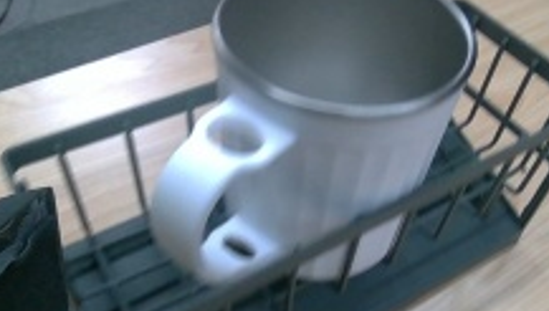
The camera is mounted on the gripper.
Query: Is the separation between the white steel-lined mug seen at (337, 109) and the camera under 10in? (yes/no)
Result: Yes.
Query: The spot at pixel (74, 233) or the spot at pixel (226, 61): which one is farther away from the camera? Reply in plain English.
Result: The spot at pixel (74, 233), I'd say.
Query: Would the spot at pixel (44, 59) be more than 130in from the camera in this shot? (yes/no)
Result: No.
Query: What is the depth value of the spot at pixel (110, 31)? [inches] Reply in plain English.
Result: Close to 61.7in.
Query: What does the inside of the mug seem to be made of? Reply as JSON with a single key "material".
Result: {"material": "metal"}
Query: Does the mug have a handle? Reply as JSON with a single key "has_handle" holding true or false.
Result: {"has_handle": true}
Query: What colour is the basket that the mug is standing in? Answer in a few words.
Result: Dark grey or black
